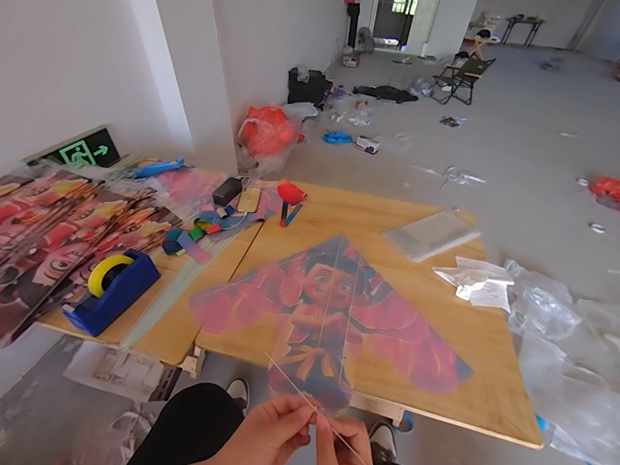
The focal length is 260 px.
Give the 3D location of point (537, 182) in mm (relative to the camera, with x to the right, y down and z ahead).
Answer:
(1866, -410, 2171)

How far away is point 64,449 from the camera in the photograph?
32.86 inches

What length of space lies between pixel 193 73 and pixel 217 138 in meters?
0.398

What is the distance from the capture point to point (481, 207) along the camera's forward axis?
190.6cm

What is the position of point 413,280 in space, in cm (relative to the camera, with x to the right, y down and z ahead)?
(31.7, 14.6, 81.0)

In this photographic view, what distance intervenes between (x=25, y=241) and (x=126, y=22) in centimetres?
96.3

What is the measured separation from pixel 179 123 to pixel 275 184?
77.1 centimetres

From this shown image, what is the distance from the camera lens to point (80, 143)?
39.32 inches

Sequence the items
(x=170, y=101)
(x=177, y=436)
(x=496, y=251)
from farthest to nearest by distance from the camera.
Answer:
(x=496, y=251) → (x=170, y=101) → (x=177, y=436)

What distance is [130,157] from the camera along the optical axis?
1222mm

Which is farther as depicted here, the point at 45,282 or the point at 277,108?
the point at 277,108

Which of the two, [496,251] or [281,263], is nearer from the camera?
[281,263]

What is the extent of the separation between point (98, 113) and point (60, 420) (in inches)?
43.74

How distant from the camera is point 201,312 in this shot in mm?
689

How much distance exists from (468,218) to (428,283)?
43.9 cm

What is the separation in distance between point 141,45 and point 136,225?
89.7 centimetres

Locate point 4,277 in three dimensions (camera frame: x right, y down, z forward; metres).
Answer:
(-0.716, 0.106, 0.621)

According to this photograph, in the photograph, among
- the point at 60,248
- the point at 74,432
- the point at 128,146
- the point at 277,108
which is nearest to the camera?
the point at 60,248

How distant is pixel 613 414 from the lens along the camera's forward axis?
36.96 inches

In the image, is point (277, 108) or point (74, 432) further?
point (277, 108)

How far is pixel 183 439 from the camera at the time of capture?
1.656 feet

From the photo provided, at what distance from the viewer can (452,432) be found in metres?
0.889

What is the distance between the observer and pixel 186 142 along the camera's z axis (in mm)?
1535
